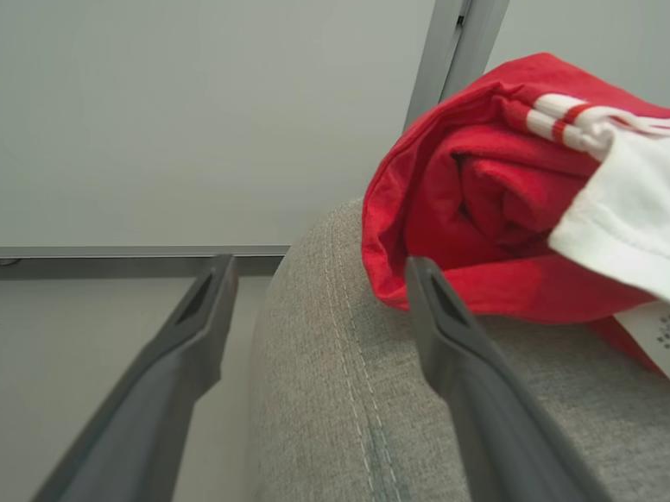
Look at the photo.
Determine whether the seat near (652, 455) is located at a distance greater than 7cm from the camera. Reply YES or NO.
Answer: YES
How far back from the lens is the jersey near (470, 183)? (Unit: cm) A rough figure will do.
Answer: 15
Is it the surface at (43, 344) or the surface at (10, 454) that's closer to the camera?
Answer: surface at (10, 454)
